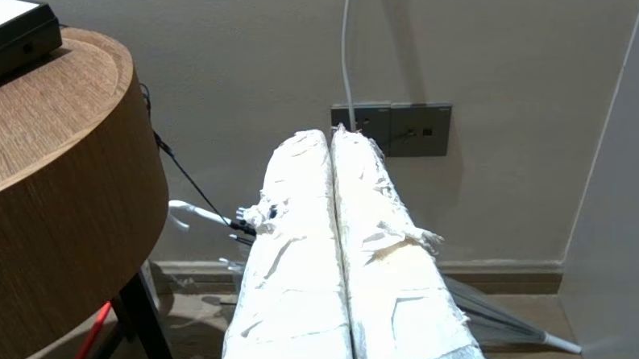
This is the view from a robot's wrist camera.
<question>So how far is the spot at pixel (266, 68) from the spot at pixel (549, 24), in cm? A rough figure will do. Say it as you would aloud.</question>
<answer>Thirty-seven centimetres.</answer>
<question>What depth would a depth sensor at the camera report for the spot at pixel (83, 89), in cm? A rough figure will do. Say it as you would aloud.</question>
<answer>Forty-seven centimetres.</answer>
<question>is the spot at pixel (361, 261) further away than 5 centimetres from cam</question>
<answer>Yep.</answer>
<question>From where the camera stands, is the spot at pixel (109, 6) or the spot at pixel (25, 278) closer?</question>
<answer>The spot at pixel (25, 278).</answer>
